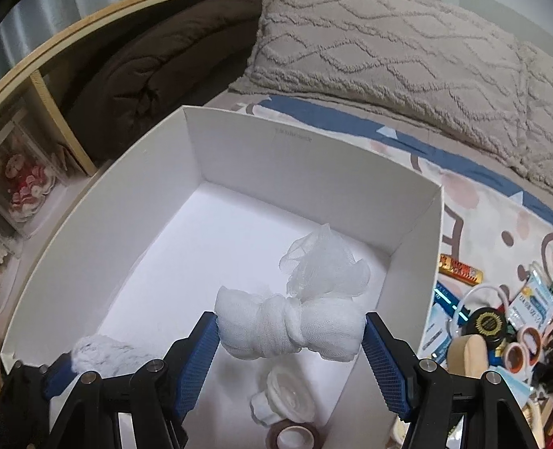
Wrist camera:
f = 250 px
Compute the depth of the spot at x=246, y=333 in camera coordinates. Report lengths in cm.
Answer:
10.2 cm
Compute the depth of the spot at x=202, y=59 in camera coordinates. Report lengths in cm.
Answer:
39.1 cm
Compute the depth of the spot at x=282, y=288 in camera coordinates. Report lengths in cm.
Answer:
23.6 cm
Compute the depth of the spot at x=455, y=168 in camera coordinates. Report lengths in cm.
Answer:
29.6 cm
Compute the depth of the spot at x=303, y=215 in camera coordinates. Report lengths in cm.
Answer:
28.1 cm
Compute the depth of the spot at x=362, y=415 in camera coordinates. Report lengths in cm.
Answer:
11.3 cm
